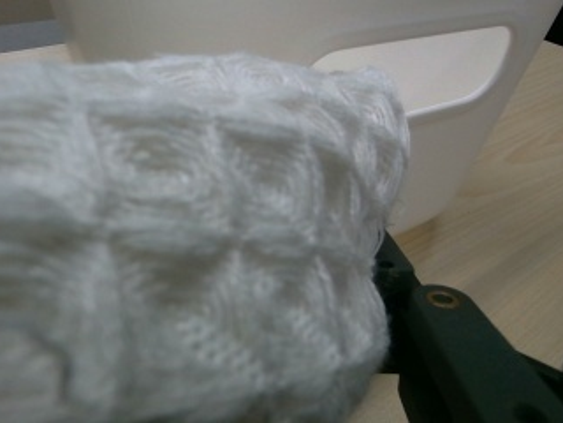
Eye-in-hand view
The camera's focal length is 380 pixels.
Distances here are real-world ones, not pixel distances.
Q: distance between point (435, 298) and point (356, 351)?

Around 25mm, point to point.

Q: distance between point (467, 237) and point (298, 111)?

Around 184mm, point to point.

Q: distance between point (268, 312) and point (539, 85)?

Around 422mm, point to point.

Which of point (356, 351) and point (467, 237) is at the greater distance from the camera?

Point (467, 237) is farther.

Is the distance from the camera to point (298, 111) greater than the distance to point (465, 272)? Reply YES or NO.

NO

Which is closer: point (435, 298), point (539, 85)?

Point (435, 298).

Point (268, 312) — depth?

It's roughly 56mm from the lens.

